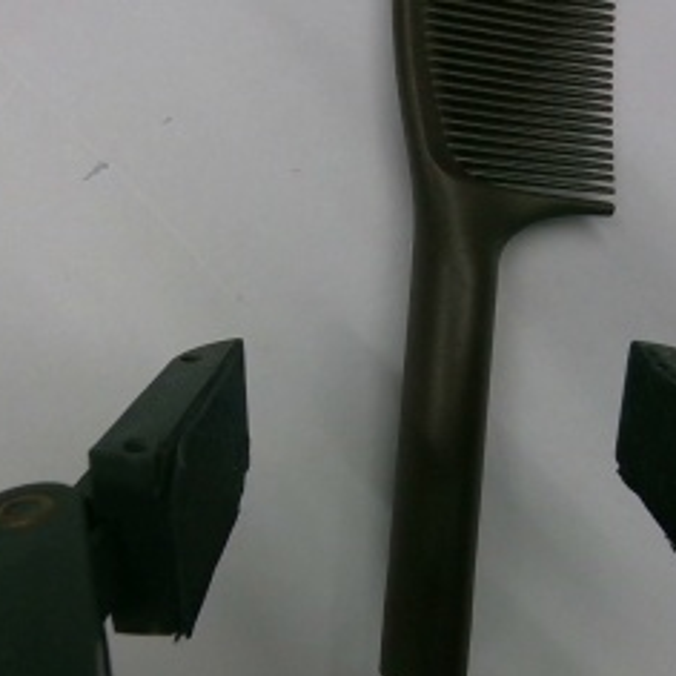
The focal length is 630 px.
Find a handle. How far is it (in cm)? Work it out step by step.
Position in the image: (445, 379)
Opposite edges: (400, 442), (483, 449)
Apparent size = sqrt((483 - 400)^2 + (449 - 442)^2) = 83 px
Real size ≈ 1.8 cm
Depth = focal length * real size / apparent size = 630 * 1.8 / 83 = 13.7 cm
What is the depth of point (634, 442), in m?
0.10
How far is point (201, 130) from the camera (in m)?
0.14
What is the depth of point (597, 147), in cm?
14.0
